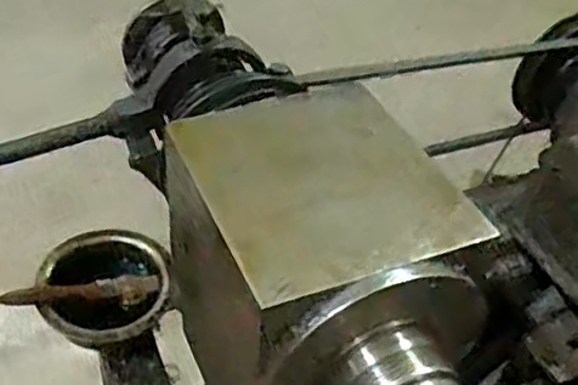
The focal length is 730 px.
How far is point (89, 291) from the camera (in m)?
0.693
